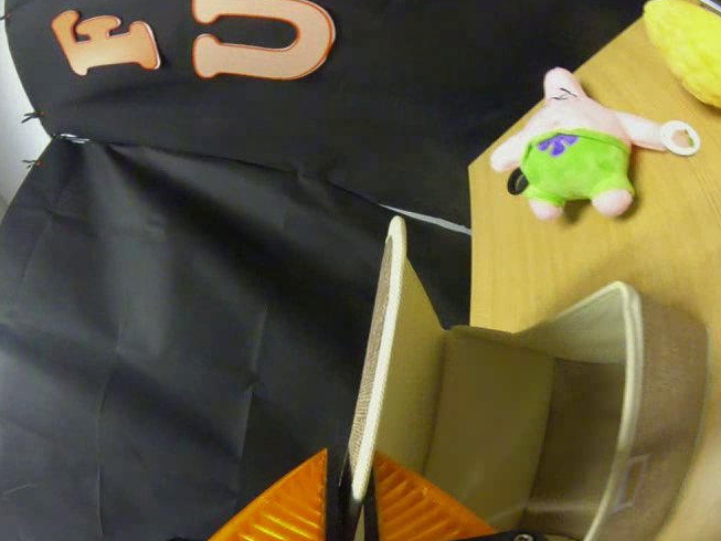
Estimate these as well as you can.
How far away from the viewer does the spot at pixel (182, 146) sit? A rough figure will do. 104 centimeters
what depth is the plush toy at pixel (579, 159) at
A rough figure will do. 35 centimeters
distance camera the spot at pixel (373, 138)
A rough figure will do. 91 centimeters
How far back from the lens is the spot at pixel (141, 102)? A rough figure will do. 84 centimeters
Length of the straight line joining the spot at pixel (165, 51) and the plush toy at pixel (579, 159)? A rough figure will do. 93 centimeters
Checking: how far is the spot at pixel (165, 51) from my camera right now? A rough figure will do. 65 centimeters
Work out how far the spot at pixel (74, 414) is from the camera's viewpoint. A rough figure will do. 70 centimeters
